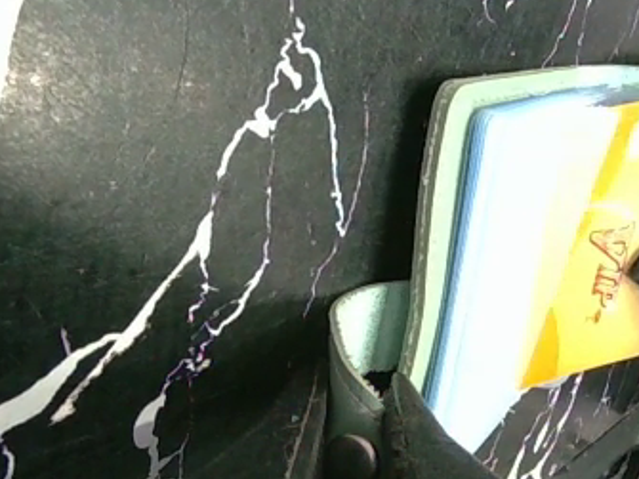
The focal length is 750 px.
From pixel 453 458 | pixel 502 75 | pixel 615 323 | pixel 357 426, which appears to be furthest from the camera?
pixel 615 323

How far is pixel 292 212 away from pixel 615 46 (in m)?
0.11

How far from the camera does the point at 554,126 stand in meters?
0.15

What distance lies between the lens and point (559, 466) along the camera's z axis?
320 mm

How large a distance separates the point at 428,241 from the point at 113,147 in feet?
0.22

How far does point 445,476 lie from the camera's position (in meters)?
0.09

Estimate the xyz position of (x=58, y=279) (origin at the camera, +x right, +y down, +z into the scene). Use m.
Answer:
(-0.033, 0.005, 0.098)

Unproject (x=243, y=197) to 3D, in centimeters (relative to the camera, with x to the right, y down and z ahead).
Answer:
(-1.1, -0.6, 11.6)

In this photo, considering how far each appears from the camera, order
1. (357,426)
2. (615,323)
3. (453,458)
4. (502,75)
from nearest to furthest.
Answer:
(453,458) → (357,426) → (502,75) → (615,323)

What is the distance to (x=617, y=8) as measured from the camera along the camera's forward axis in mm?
179

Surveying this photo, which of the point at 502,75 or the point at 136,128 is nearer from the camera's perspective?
the point at 136,128

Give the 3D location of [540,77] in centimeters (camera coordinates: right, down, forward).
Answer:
(4.6, -3.4, 15.6)

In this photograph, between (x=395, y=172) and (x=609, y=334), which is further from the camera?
(x=609, y=334)

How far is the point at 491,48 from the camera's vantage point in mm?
148

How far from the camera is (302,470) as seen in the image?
3.67 inches

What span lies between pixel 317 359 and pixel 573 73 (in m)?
0.09

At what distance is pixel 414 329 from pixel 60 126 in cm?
8.5

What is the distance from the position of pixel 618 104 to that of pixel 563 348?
0.07 metres

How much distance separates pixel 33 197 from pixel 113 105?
0.01m

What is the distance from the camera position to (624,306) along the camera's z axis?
0.21 meters

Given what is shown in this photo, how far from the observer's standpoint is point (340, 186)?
5.18 inches

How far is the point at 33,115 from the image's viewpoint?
87 mm

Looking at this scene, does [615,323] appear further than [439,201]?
Yes
